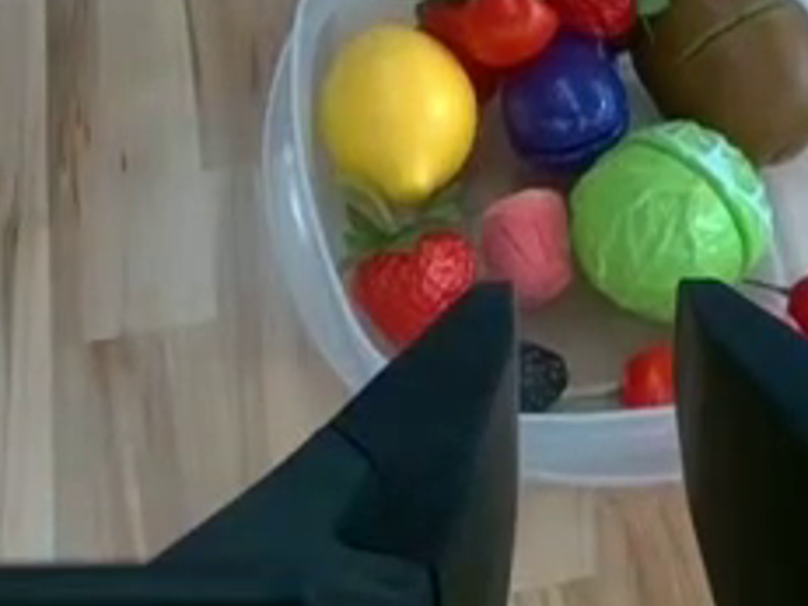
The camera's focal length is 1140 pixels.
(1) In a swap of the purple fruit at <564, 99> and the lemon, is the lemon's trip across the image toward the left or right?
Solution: right
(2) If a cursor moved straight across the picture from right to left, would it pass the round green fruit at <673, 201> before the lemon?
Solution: yes
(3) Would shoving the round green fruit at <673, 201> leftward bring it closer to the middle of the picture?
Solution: yes
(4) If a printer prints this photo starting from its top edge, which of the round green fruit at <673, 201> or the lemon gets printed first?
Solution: the lemon
